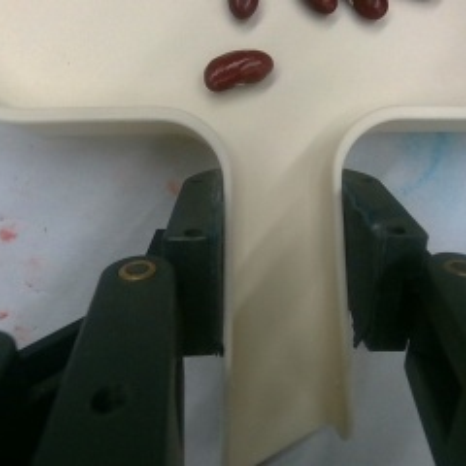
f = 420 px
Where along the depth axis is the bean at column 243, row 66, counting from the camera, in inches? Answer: 3.9
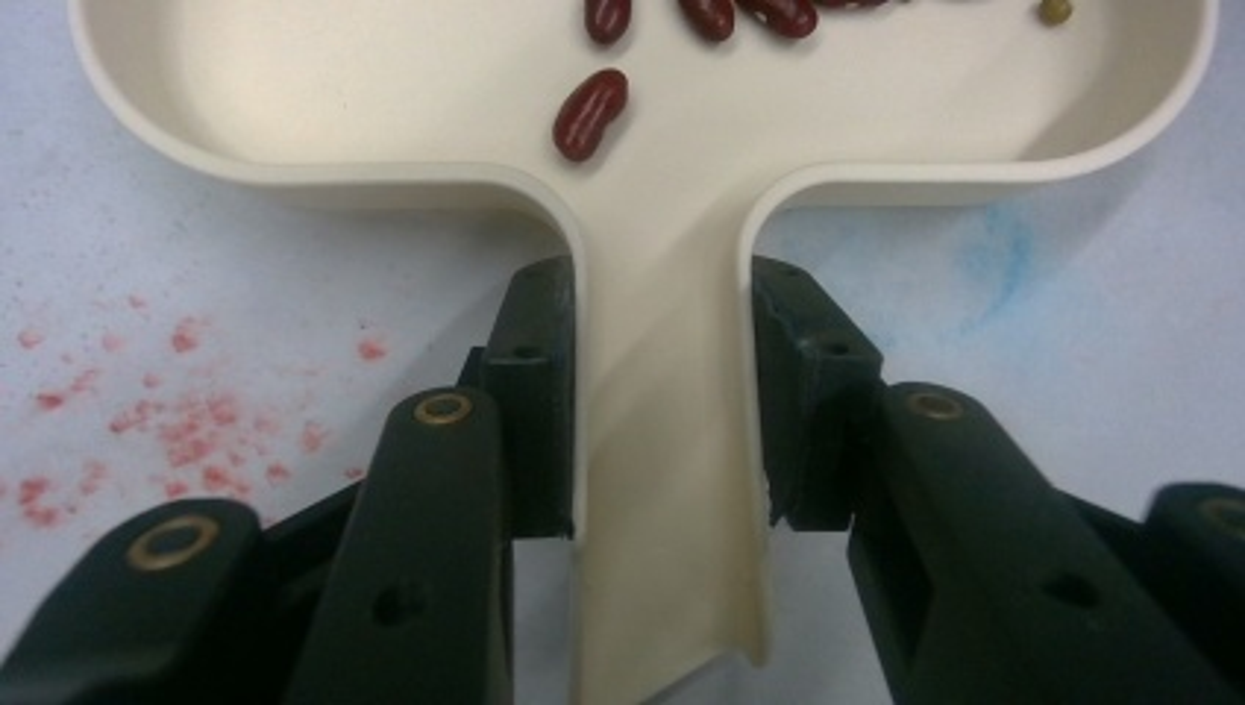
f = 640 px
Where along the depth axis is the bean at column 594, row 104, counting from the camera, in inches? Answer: 3.9
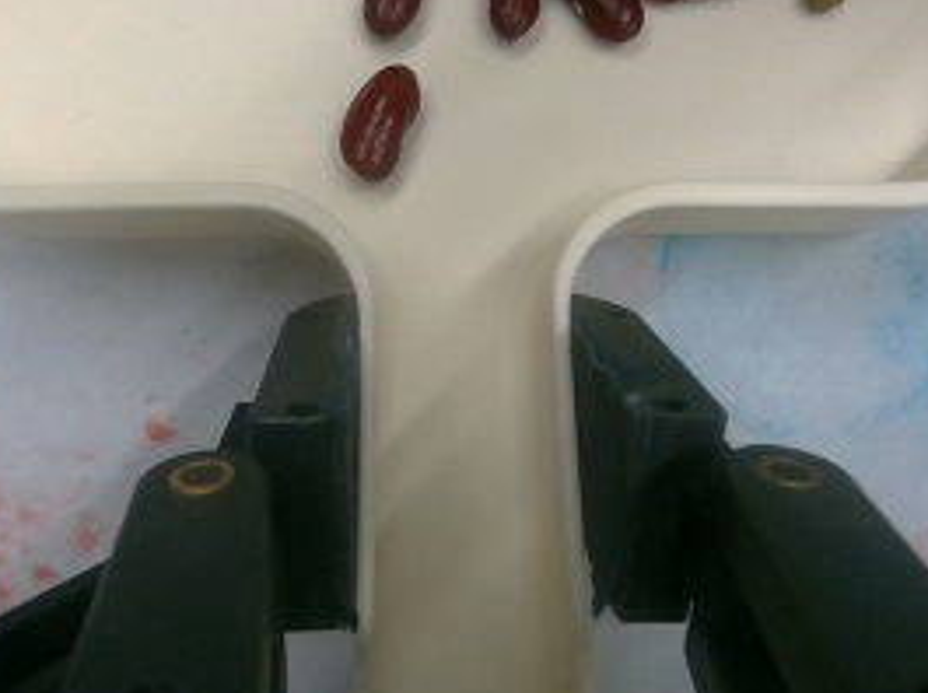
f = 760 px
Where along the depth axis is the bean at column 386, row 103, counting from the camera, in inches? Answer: 3.9
